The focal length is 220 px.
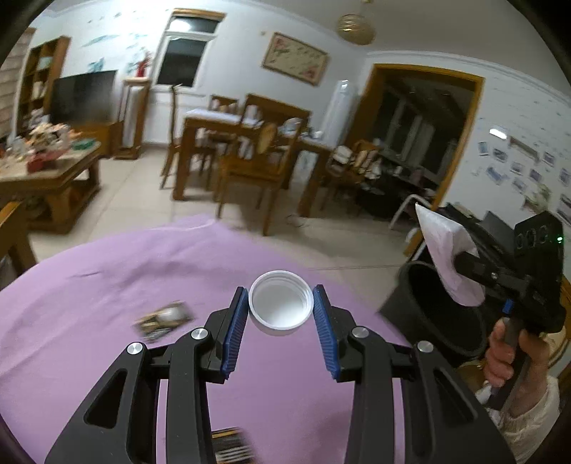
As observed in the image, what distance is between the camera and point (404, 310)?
1.075ft

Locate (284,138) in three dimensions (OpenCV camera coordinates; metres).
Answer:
(0.032, -0.824, 1.685)

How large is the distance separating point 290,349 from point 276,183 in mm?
1490

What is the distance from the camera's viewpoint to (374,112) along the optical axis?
3274mm

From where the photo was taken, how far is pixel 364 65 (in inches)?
113.40

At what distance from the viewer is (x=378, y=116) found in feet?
11.79

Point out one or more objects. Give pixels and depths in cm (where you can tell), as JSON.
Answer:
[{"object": "black bin", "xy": [428, 311]}, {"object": "purple tablecloth", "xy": [89, 286]}, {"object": "white plastic cap", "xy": [280, 309], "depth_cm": 11.8}, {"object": "dark battery card", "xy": [164, 318], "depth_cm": 18.8}, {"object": "cluttered coffee table", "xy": [50, 170]}, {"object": "bag", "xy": [441, 257], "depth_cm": 17.0}]

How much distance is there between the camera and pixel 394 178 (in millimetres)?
3156

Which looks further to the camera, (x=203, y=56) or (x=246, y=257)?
(x=203, y=56)

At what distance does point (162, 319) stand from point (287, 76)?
3697mm

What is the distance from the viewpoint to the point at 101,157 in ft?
6.72

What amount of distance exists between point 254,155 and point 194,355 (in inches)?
60.03

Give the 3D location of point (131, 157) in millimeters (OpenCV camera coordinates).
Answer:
(-1963, -1072, 2276)

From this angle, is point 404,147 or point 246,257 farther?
point 404,147

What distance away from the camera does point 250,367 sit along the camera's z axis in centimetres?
17.7

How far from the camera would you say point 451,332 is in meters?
0.40

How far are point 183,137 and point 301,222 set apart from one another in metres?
1.37

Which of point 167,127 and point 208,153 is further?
point 167,127
